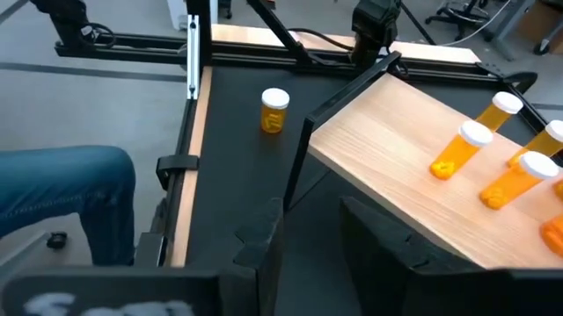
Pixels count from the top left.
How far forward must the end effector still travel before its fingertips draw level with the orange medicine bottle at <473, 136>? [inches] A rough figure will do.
Roughly 6 inches.
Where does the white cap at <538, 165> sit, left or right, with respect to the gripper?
Hmm, right.
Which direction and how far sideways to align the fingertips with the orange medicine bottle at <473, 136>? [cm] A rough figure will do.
Should be 16 centimetres to the right.
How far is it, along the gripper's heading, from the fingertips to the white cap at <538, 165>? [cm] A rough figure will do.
About 12 centimetres.
